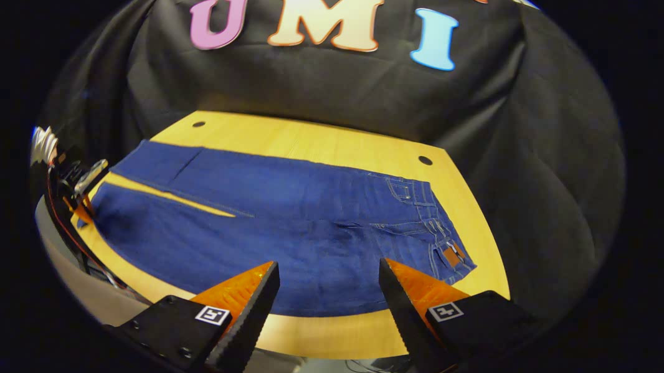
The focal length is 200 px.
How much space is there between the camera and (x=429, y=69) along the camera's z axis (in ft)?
1.87

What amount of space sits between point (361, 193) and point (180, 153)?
507 mm

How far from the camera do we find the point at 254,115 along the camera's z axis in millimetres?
756

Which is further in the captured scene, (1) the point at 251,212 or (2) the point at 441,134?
(2) the point at 441,134

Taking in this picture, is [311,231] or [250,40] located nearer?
[311,231]

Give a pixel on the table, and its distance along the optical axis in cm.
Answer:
(316, 136), 66.1 cm

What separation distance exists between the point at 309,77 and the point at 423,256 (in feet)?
2.33

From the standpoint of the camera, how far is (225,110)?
28.99 inches

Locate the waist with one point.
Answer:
(438, 233)

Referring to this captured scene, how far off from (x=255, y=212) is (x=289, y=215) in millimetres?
59

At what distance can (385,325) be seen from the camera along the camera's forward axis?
0.19 meters

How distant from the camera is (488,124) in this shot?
69.2 cm

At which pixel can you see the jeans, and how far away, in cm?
(304, 224), 31.3 cm

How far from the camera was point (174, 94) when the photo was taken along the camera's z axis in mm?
651

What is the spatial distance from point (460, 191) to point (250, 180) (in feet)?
1.79

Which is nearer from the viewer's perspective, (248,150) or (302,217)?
(302,217)

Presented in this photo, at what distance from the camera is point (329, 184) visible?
1.314 ft

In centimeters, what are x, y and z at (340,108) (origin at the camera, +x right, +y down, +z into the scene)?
(3.3, -33.7, 71.4)

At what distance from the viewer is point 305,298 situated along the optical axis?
21.5cm

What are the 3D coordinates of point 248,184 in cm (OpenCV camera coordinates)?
(-16.8, -0.3, 38.5)
